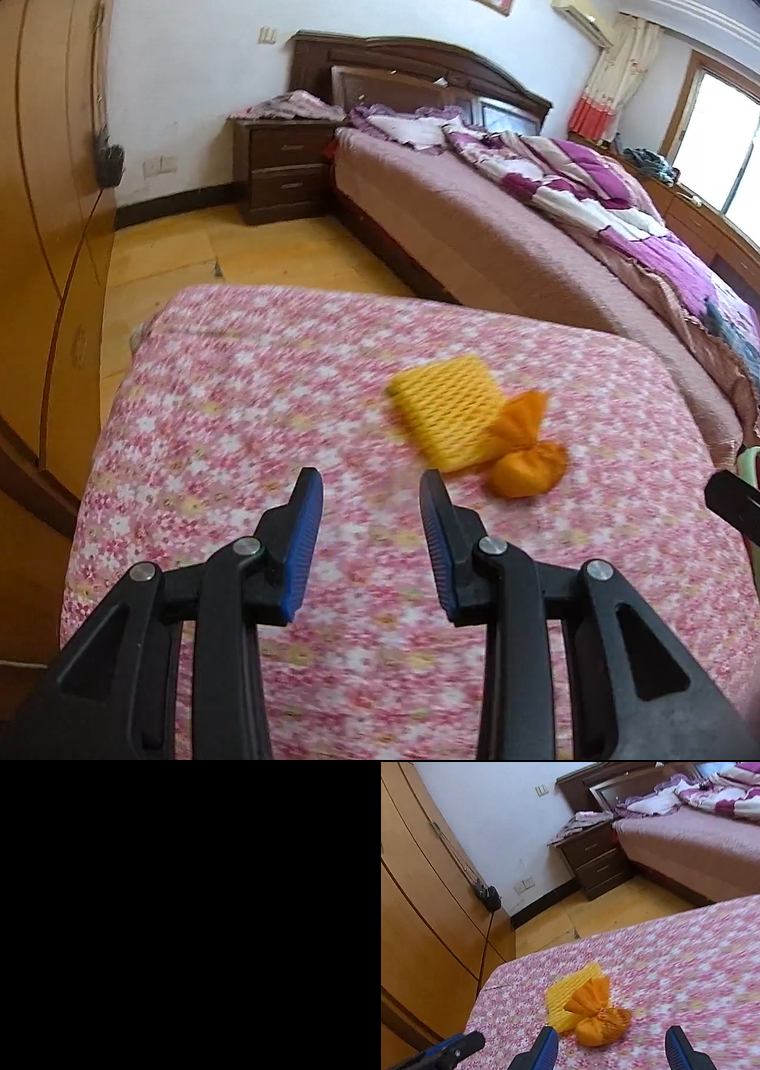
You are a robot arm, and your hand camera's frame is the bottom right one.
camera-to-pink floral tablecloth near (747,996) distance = 17 cm
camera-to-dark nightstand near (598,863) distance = 176 cm
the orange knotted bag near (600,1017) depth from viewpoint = 22 cm
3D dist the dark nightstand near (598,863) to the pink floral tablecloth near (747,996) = 166 cm
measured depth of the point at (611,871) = 180 cm
